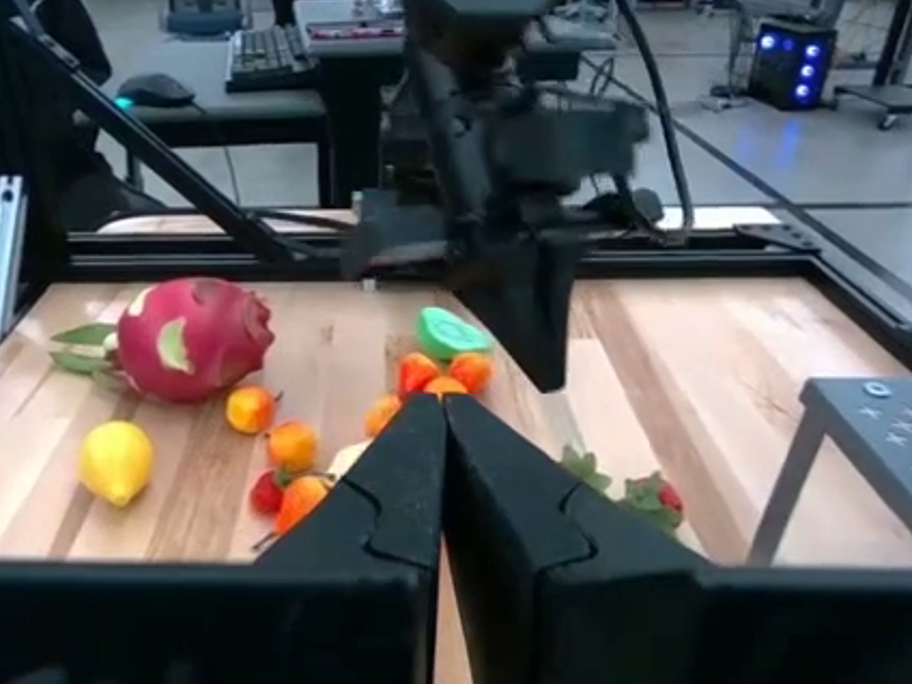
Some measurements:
1. Suppose a gust pushed the yellow lemon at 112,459 leftward in the camera's view. Would that bring it nearer to the strawberry at 267,493 side to side?
no
2. To centre the yellow lemon, which direction would be productive to pan, right or left?
left
